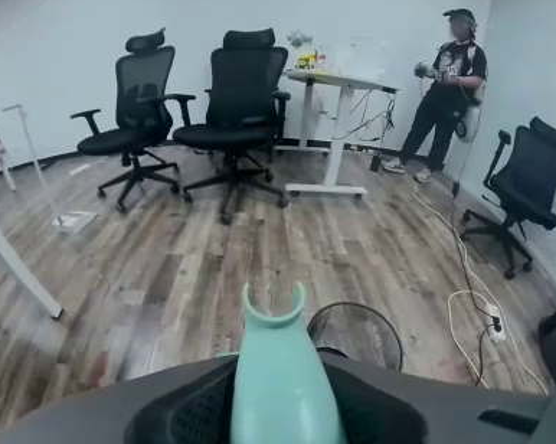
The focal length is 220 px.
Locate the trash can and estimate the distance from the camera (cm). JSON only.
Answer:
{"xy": [369, 335], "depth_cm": 70.6}

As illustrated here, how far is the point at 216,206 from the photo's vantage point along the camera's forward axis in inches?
52.30

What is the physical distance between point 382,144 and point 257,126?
1915 millimetres

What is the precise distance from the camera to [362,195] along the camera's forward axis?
1595mm

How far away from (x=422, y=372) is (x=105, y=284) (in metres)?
1.334

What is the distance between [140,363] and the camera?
555 mm

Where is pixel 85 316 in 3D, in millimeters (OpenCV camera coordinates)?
(-786, 365, 653)

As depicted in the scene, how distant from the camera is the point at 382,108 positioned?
222.6 centimetres

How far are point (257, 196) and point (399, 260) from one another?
0.949 m

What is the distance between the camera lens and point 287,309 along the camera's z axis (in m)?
0.780

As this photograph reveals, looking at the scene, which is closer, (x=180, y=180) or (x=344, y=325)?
(x=344, y=325)

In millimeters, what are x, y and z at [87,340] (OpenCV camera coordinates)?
(-717, 427, 574)

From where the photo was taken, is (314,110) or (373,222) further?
(314,110)

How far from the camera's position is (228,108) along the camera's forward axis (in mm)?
1349

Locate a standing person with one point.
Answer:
[450, 80]

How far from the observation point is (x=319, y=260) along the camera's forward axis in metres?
1.009

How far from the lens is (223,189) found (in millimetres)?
1509

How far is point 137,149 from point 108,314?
3.365 ft
